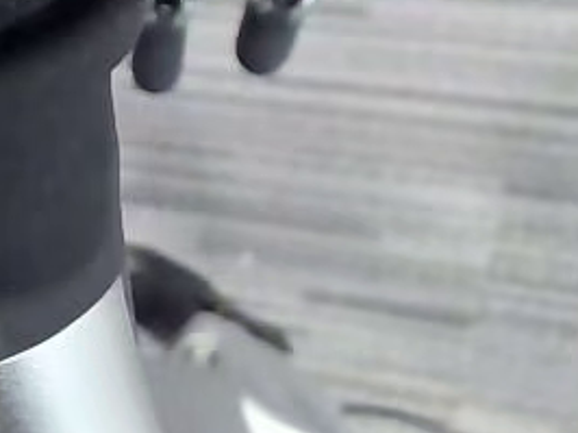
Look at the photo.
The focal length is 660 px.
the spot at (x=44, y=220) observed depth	6.4 centimeters.
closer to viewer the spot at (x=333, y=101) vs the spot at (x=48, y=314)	The spot at (x=48, y=314).
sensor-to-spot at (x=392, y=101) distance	58.4 centimeters.
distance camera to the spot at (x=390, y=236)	58.4 centimeters.
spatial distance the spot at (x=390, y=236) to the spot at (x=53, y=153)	53.4 centimeters.
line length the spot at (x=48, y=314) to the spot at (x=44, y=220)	1.3 centimeters.
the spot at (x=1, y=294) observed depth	6.6 centimeters.
